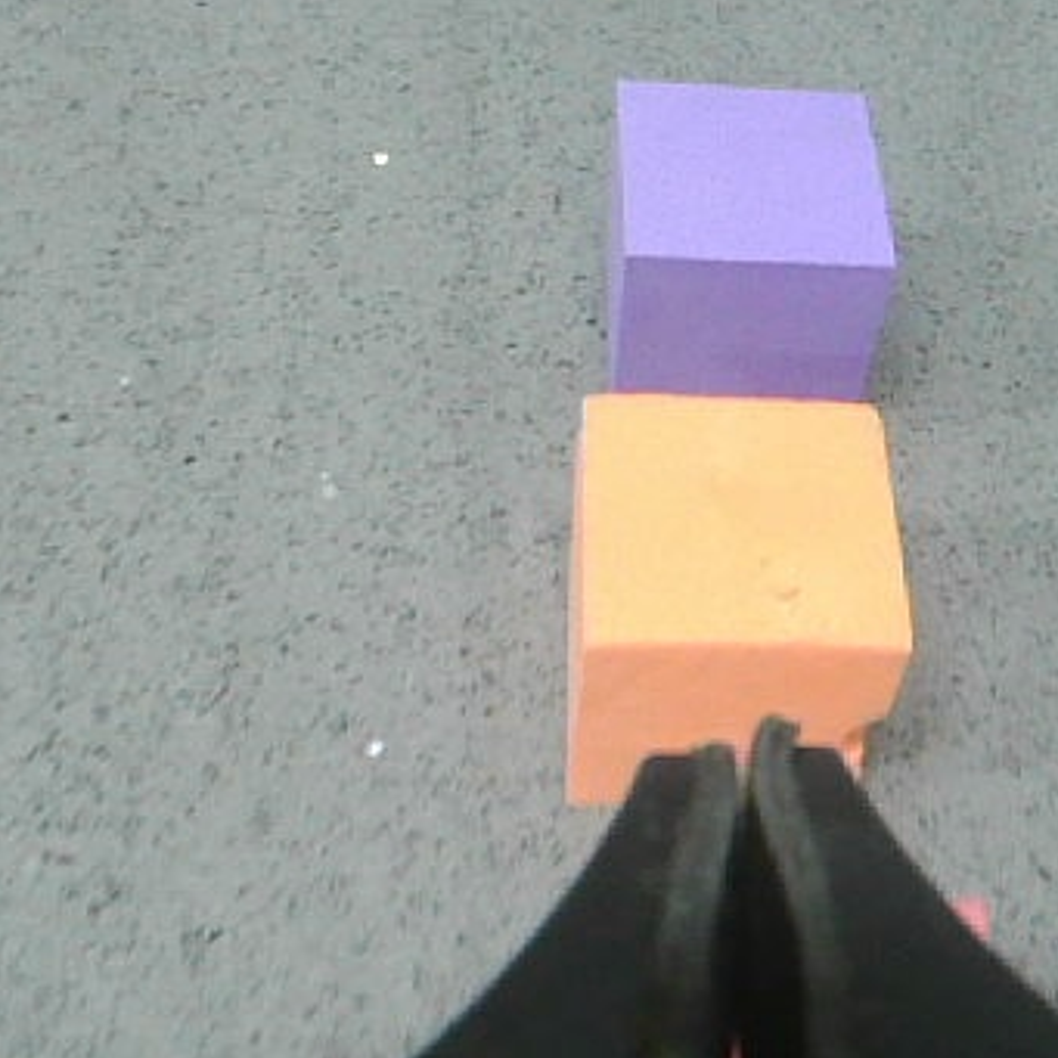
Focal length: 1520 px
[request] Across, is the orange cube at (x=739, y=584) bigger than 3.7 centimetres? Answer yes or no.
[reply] Yes.
